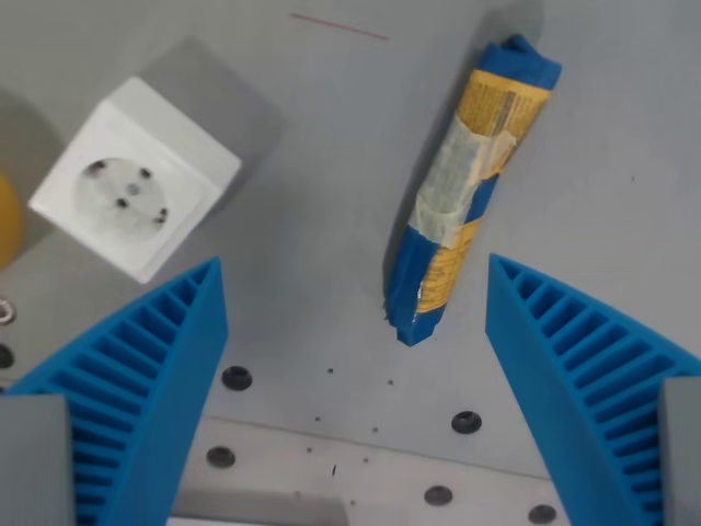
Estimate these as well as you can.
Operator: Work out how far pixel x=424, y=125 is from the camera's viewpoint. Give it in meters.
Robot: approximately 0.319 m
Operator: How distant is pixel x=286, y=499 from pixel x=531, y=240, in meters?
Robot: approximately 0.227 m
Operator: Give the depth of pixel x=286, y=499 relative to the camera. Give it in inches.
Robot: approximately 16.8 in
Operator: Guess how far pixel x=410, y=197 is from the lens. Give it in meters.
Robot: approximately 0.336 m
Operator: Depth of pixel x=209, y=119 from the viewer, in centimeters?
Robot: approximately 31.9 cm
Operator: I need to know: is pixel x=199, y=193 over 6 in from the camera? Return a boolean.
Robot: true
